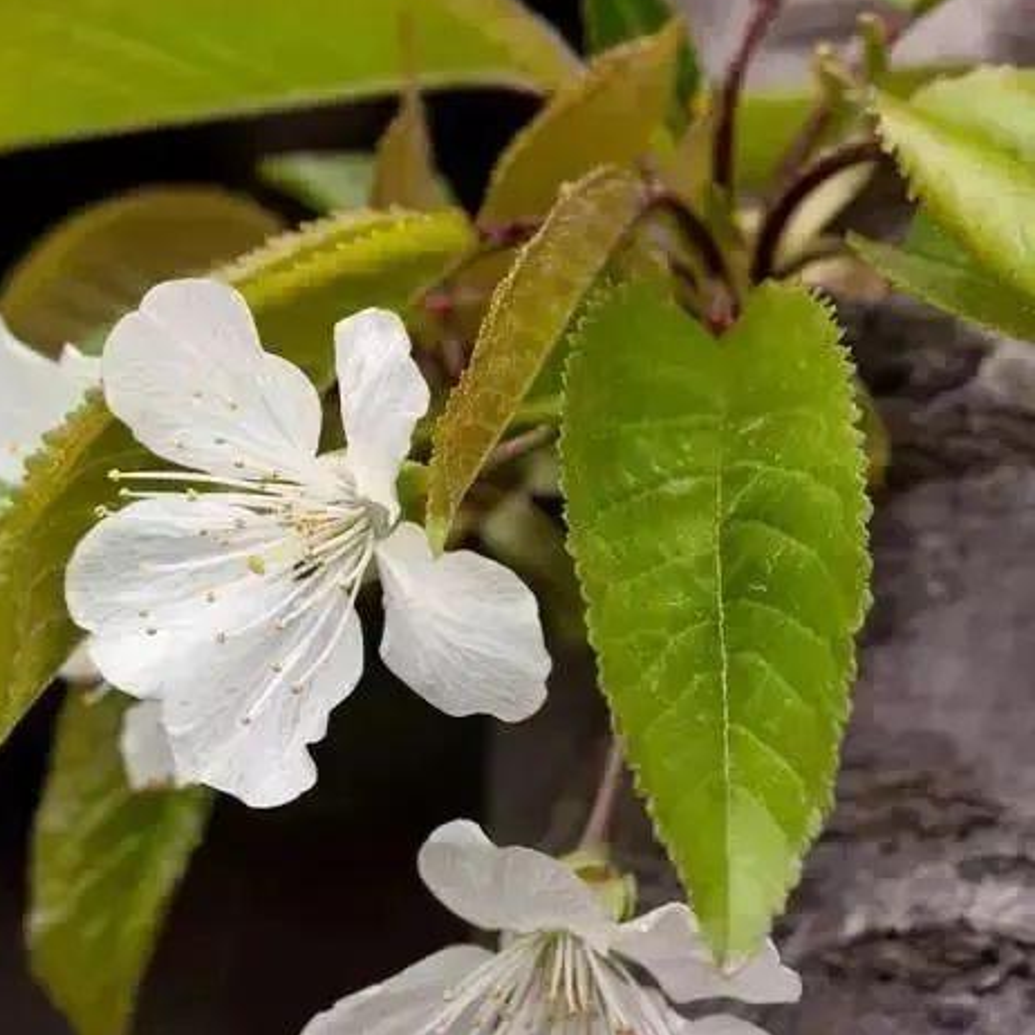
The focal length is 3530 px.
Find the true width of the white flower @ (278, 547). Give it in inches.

I'd say 1.0in.

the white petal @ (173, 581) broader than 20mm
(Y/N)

N

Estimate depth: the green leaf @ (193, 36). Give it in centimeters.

25.4cm or so.

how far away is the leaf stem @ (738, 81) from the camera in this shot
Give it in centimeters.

Its depth is about 23.2cm.

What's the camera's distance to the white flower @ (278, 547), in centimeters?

About 21.0cm.

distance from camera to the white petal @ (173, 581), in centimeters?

I'd say 20.7cm.

